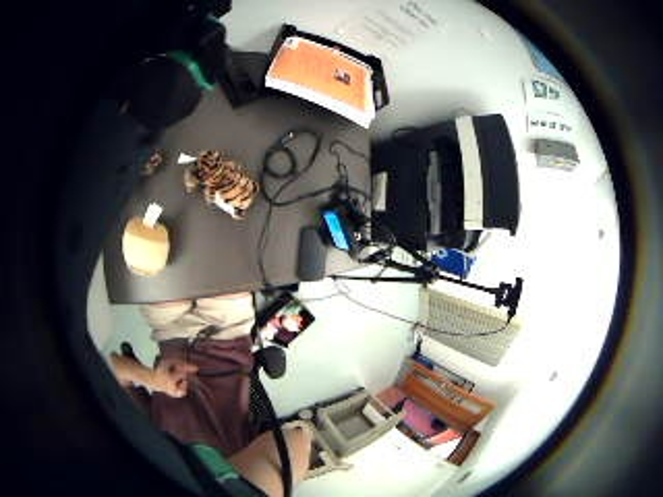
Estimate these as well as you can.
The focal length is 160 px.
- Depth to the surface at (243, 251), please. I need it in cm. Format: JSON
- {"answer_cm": 33.8}
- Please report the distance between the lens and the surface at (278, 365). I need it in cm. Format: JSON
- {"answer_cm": 38.1}
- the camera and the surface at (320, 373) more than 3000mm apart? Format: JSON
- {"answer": false}
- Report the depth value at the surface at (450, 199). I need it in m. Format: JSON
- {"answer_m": 0.661}
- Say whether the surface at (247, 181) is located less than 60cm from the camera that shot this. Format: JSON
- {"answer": true}
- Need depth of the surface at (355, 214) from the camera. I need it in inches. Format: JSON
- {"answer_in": 14.2}
